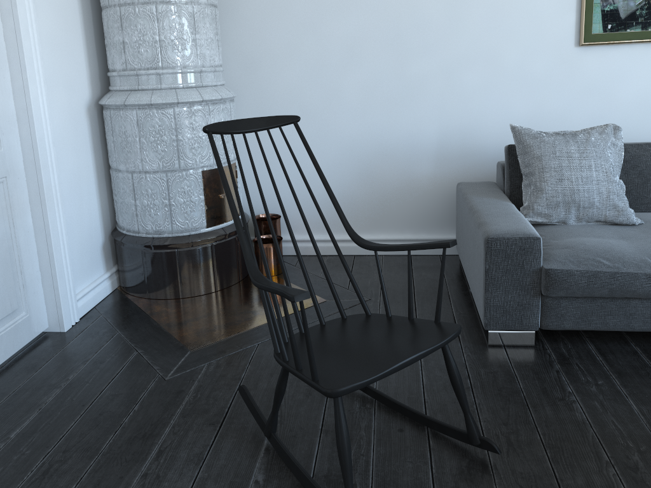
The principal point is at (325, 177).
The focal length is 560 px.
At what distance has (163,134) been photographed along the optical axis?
2.80 meters

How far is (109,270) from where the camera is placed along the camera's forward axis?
3.08 meters

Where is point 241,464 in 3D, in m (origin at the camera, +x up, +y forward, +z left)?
(-0.87, 1.70, 0.26)

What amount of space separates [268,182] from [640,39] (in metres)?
2.26

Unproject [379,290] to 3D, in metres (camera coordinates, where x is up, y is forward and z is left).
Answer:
(-0.60, 2.94, -0.28)

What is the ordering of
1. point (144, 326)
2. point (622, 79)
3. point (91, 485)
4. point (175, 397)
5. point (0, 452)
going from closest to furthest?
point (91, 485)
point (0, 452)
point (175, 397)
point (144, 326)
point (622, 79)

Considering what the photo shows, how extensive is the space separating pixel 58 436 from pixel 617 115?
10.2 feet

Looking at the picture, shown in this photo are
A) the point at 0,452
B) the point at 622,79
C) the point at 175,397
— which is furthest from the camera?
the point at 622,79

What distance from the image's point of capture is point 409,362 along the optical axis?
4.92 ft

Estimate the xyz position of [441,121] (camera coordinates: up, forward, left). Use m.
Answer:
(0.33, 3.29, -0.68)

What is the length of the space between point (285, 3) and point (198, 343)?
194cm

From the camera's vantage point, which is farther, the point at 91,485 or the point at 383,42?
the point at 383,42

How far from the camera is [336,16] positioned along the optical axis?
3.23m

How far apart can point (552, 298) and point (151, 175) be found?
1.95 metres

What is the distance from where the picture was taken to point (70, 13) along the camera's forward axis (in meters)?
2.77

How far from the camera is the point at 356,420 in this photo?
1.89 meters

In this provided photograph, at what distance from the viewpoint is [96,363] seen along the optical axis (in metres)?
2.33

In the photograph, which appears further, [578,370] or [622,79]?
[622,79]

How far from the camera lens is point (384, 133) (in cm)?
334

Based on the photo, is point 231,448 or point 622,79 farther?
point 622,79

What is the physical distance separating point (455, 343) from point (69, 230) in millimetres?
1882

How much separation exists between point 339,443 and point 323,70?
2.30m

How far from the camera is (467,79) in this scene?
3220 millimetres
